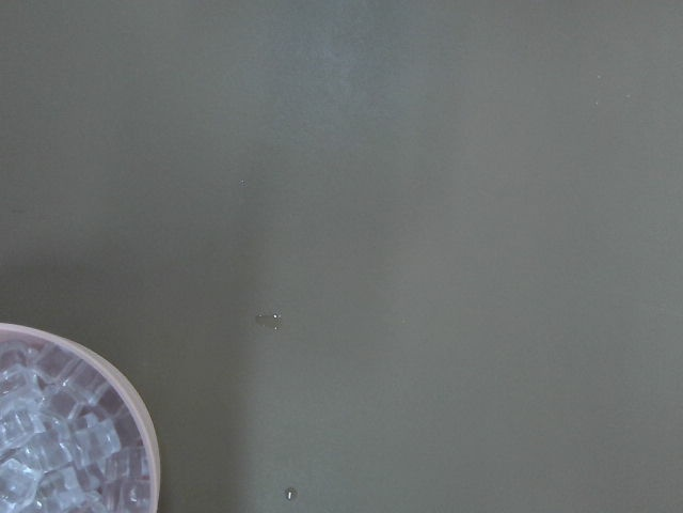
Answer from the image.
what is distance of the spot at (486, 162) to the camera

about 426 millimetres

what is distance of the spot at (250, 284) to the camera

about 398 millimetres

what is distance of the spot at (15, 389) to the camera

about 317 millimetres

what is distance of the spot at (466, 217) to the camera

about 419 millimetres

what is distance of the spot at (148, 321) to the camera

about 387 millimetres

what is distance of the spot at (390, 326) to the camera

about 404 millimetres

